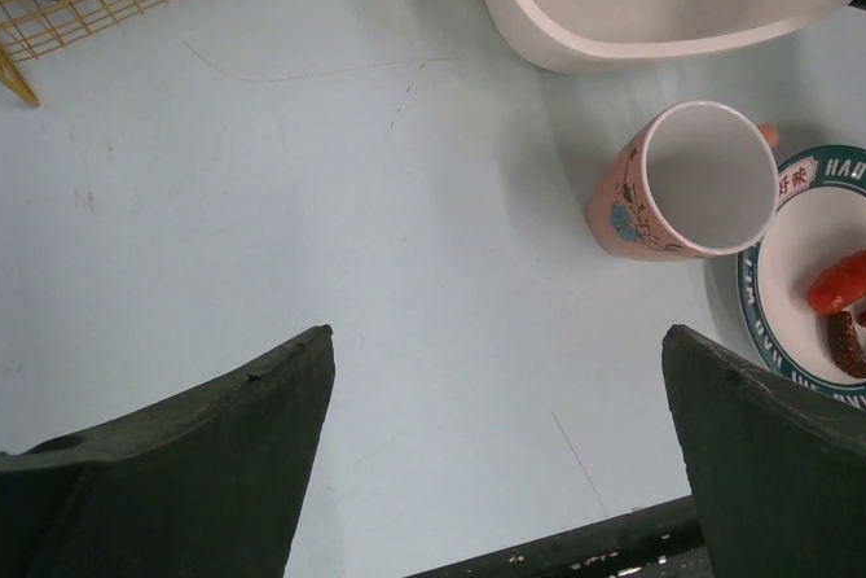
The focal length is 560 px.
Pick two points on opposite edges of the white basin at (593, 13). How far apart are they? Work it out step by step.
Physical size ≈ 21.3 cm
Edges: (491, 14), (829, 14)
Apparent size = 829 - 491 = 338 px
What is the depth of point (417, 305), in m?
0.34
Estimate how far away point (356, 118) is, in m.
0.35
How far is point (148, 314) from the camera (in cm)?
30.4
